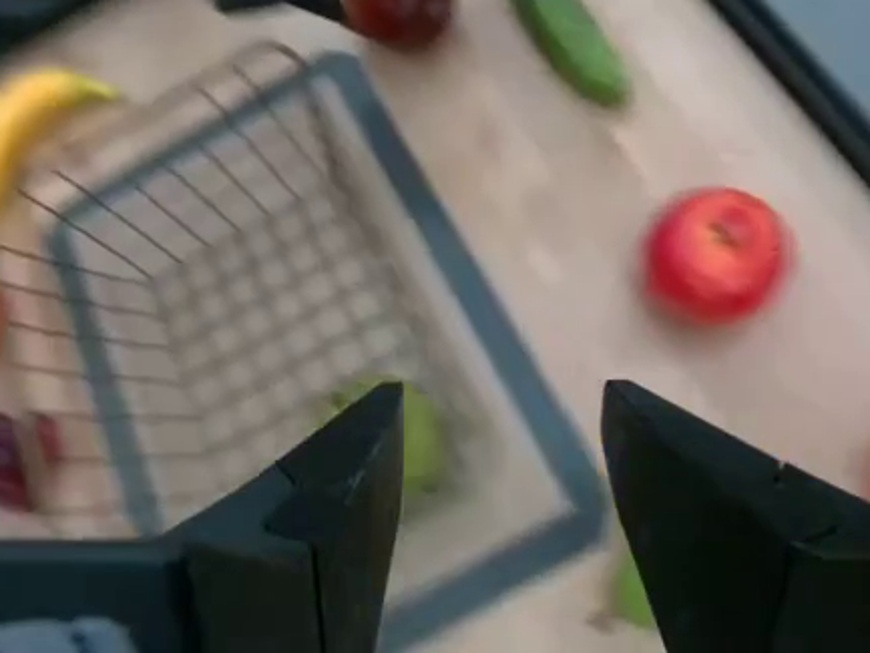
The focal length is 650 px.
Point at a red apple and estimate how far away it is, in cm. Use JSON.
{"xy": [714, 250], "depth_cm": 34.4}
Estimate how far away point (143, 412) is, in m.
0.463
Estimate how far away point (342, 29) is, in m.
0.529
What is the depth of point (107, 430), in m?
0.466
